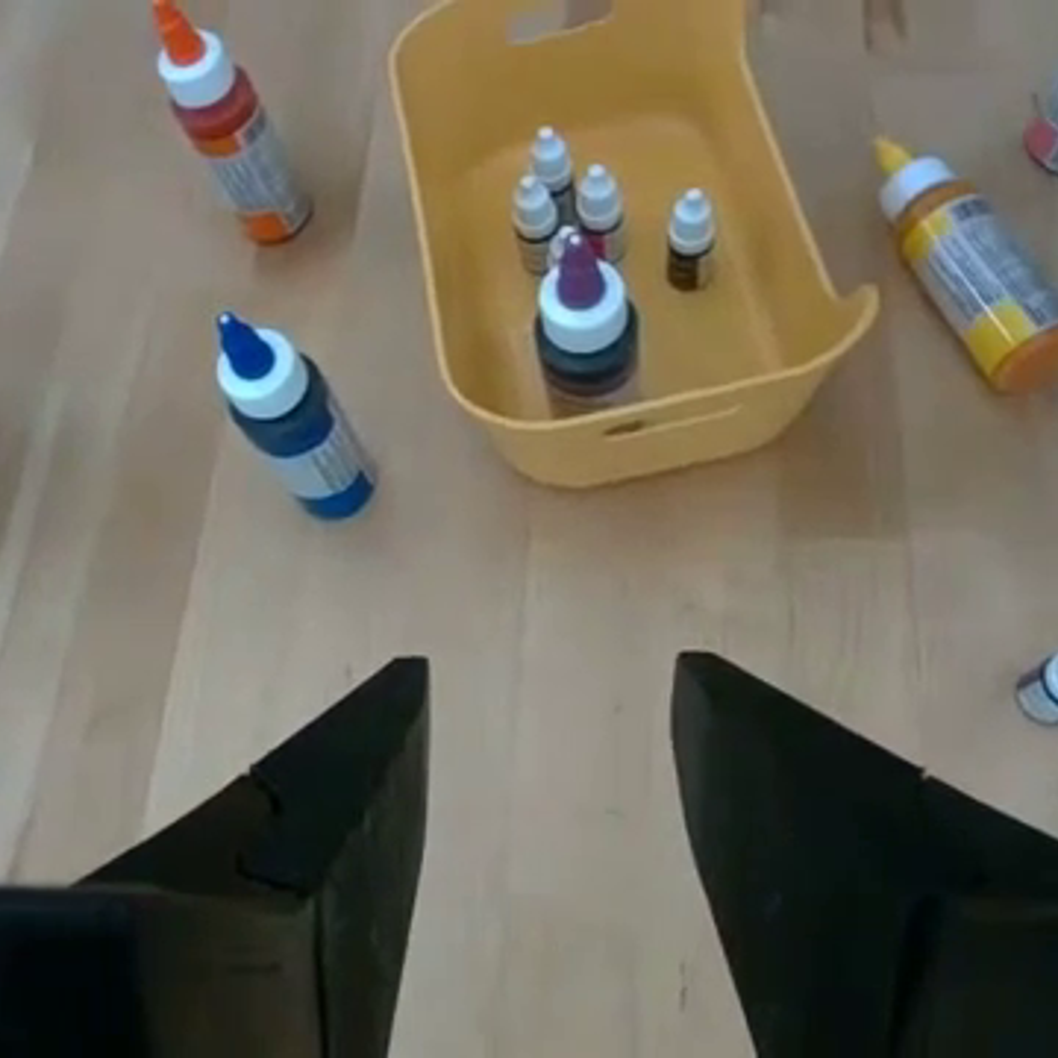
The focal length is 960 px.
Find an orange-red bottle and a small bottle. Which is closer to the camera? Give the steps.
Orange-red bottle: at (218, 113), depth: about 38.4 cm
Small bottle: at (997, 298), depth: about 34.7 cm
Compare the depths: 34.7 < 38.4
Closer: small bottle
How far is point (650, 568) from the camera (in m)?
0.364
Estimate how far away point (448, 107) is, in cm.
41.1
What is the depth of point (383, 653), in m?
0.370
